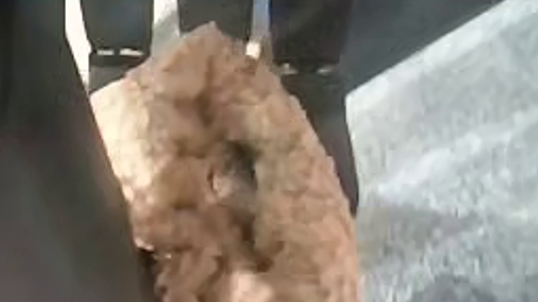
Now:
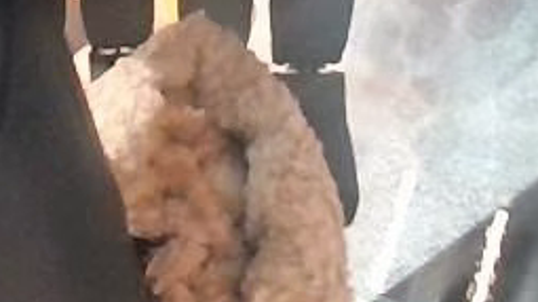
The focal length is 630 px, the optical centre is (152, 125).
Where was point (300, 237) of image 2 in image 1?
moved
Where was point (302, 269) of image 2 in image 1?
moved
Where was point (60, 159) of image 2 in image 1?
on the gripper
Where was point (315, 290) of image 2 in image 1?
moved
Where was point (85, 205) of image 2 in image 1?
on the gripper
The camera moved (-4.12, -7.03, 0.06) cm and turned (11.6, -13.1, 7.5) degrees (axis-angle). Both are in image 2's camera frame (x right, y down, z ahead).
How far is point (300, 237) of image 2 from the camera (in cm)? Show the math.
Same point in image 1: it moved, so can't triangulate
Estimated depth ≈ 7.6 cm
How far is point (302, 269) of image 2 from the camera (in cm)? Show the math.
Same point in image 1: it moved, so can't triangulate
Estimated depth ≈ 7.5 cm
